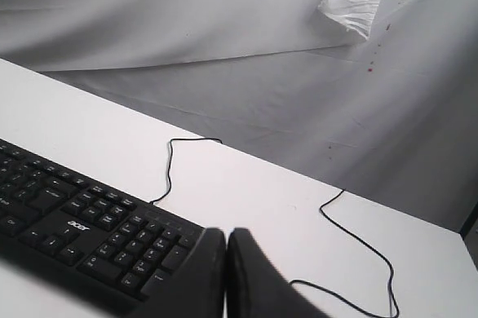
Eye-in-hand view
fingertips to the keyboard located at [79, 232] under 50 centimeters?
yes

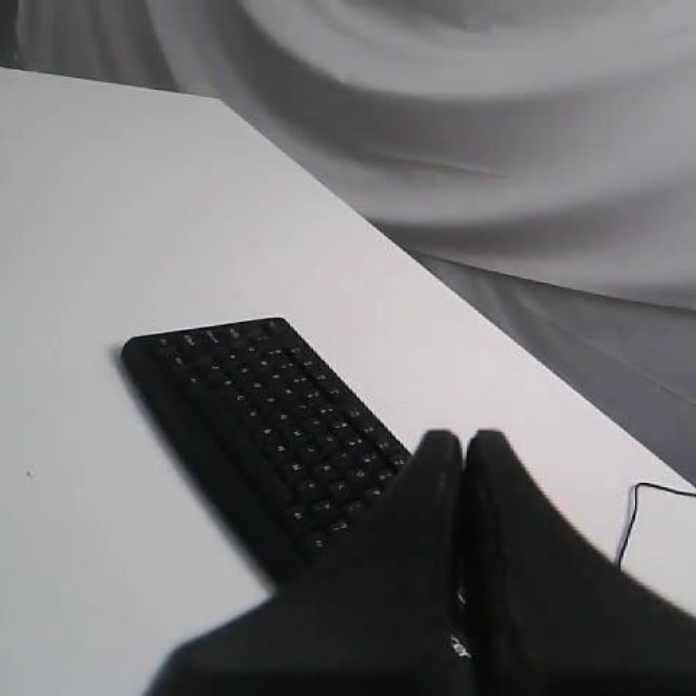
fingertips to the keyboard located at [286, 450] under 30 centimeters?
no

